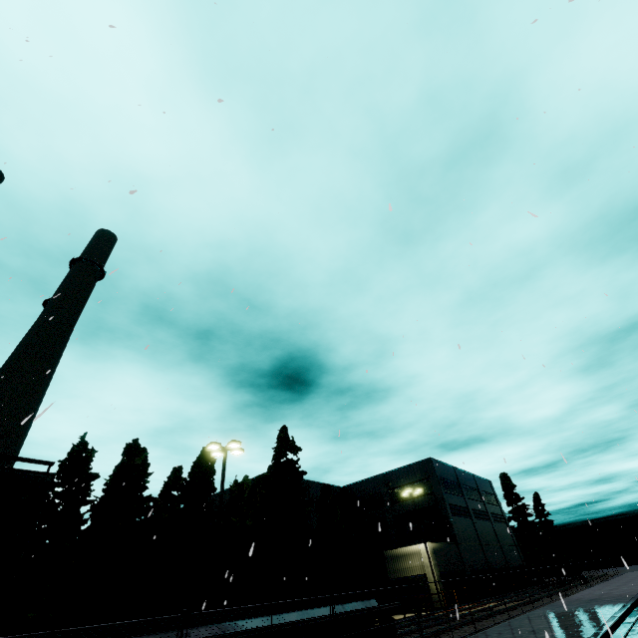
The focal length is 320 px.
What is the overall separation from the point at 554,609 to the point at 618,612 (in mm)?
5687

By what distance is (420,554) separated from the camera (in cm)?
3347

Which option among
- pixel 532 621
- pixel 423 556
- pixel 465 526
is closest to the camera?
pixel 532 621

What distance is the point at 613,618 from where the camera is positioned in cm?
1387

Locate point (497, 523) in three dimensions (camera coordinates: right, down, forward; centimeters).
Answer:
(2912, 3333, 5191)

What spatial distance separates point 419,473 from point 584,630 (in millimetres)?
34270

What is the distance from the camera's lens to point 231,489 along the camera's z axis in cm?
3691

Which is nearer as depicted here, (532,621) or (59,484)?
(532,621)

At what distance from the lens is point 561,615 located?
16812 millimetres

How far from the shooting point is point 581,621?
14.3 meters

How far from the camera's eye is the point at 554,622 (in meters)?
15.0

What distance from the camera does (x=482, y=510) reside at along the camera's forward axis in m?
49.9

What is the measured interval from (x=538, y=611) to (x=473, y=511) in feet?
100

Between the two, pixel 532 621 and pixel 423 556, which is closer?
pixel 532 621

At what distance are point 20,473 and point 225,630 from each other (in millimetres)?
6932

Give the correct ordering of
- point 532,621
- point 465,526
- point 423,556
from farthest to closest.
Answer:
point 465,526, point 423,556, point 532,621

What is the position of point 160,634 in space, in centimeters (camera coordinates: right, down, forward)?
(-397, 793, 802)

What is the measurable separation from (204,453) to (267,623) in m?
27.5

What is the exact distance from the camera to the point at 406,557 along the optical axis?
3422 cm

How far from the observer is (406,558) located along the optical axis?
1346 inches

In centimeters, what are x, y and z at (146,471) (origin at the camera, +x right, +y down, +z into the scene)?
(-1833, 1611, 3381)

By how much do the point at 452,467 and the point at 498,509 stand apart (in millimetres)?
16123

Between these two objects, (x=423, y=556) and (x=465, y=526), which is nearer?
(x=423, y=556)
